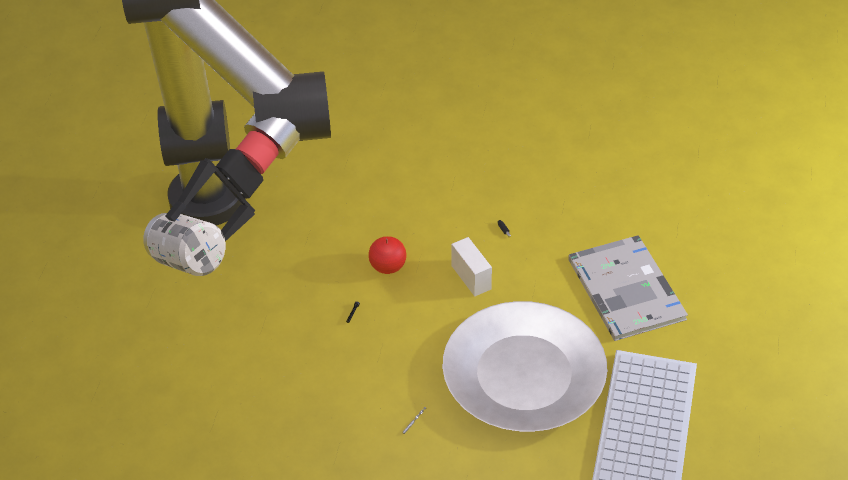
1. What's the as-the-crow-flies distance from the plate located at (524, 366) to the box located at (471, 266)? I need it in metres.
0.2
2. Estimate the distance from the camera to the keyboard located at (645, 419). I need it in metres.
2.2
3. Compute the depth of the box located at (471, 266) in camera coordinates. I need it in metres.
2.4
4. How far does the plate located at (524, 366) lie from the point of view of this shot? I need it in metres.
2.3
